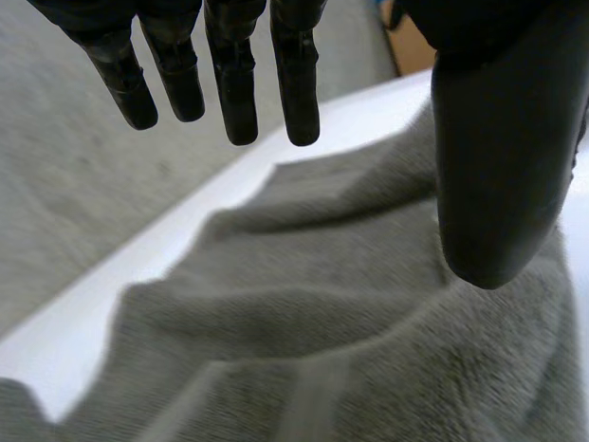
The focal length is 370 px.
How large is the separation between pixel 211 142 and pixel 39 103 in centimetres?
30.7

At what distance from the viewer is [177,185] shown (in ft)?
2.379

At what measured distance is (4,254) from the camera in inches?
20.75

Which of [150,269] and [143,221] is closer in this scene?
[150,269]

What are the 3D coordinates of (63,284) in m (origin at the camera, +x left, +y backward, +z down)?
(0.361, -0.579, 0.098)

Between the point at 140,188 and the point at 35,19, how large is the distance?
29.1 cm

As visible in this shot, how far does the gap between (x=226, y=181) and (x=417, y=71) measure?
0.942 meters

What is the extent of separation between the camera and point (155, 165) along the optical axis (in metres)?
0.693

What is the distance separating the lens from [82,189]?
1.976 ft

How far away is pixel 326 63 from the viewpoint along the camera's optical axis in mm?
1064

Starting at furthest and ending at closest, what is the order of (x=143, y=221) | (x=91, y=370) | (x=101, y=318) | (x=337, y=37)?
(x=337, y=37) > (x=143, y=221) > (x=101, y=318) > (x=91, y=370)

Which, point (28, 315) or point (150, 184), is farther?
point (150, 184)

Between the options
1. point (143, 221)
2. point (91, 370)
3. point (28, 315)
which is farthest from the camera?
point (143, 221)

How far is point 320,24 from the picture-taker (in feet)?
3.406

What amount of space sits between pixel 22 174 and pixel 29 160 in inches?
0.89

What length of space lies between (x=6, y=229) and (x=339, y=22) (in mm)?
1003

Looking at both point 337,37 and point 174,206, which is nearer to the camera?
point 174,206

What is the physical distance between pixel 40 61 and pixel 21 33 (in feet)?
0.131

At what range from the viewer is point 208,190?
715 millimetres

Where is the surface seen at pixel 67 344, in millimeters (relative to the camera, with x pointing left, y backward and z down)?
(243, -398, 133)

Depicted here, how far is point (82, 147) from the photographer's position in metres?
0.604

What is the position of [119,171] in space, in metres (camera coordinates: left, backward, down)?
(0.304, -0.646, -0.086)

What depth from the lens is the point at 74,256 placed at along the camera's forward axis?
59.1 cm
